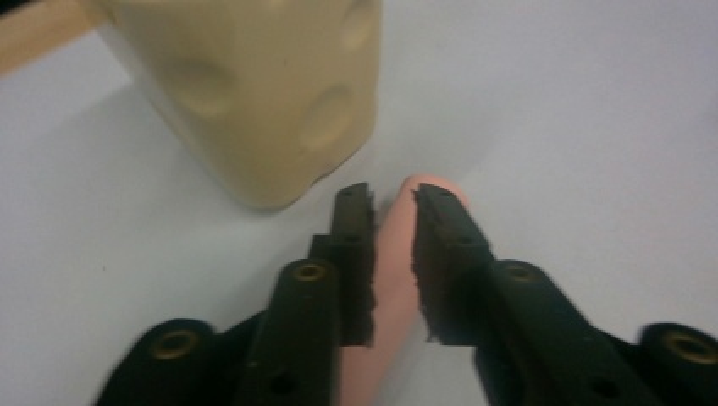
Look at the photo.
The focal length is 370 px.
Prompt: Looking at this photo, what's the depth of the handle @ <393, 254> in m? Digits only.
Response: 0.127

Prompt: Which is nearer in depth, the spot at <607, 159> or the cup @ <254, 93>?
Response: cup @ <254, 93>

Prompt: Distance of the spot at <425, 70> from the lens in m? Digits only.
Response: 0.211

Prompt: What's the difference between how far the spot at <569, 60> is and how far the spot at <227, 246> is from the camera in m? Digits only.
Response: 0.048

